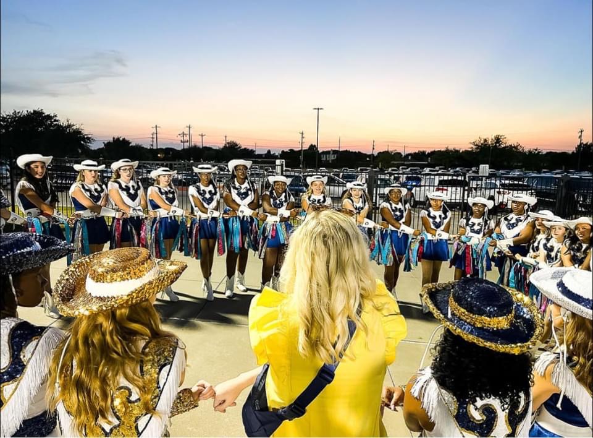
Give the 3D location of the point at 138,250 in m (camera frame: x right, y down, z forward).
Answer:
(-0.60, 0.12, 1.53)

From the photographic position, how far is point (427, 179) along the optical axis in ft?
54.5

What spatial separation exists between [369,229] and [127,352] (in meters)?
4.46

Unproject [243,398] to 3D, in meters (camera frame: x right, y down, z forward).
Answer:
(-0.40, 1.34, 3.02)

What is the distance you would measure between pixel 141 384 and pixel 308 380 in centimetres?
55

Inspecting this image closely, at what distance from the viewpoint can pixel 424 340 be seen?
13.2 ft

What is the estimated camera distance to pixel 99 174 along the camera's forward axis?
17.3ft

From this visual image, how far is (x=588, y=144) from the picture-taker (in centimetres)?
3391

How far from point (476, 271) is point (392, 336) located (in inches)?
153

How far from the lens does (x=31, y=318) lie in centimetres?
434

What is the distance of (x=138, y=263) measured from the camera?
142cm

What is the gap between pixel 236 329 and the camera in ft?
13.7

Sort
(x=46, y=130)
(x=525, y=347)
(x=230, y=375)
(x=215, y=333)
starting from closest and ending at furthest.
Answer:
(x=525, y=347) < (x=230, y=375) < (x=215, y=333) < (x=46, y=130)

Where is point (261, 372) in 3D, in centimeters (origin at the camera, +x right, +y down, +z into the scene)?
(-13, 57, 150)

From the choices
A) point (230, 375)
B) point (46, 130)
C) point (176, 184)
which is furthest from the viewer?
point (46, 130)

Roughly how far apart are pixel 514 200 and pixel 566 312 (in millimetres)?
3508

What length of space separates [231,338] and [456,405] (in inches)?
116

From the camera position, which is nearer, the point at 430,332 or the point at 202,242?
the point at 430,332

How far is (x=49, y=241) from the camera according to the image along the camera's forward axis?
1.71 m

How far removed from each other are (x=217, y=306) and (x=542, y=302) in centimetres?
345

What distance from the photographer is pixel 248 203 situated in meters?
5.36

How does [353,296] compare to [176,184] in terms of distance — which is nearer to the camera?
[353,296]

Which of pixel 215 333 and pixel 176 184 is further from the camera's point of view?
pixel 176 184
